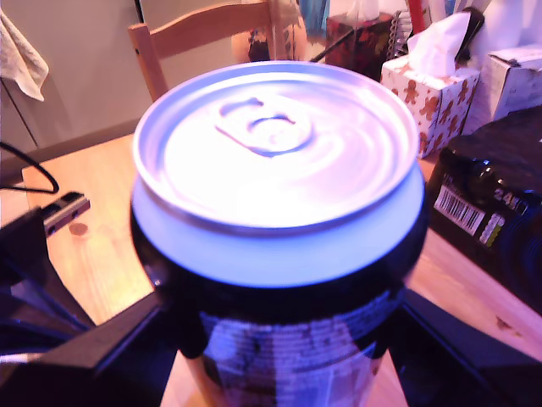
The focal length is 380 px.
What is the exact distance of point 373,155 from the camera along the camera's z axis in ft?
0.221

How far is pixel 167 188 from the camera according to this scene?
65 millimetres

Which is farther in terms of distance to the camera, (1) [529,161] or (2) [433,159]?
(2) [433,159]

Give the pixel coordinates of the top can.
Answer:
[275, 195]

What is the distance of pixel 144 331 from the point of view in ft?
0.313

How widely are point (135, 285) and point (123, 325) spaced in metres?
0.404

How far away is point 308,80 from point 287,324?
52 millimetres

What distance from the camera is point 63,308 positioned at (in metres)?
0.204

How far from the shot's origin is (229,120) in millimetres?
77

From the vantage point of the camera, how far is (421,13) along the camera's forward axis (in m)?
0.622

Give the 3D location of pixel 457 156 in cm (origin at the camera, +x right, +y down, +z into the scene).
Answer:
(20.8, -5.6, 44.2)

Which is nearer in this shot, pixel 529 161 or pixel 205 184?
pixel 205 184

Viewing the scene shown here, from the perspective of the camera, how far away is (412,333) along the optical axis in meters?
0.103

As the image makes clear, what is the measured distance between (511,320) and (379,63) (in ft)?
1.907

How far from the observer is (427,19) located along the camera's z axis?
621 millimetres

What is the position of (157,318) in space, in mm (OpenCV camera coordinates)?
(-32, 30, 101)

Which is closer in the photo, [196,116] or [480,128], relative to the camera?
[196,116]

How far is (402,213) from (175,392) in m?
0.374
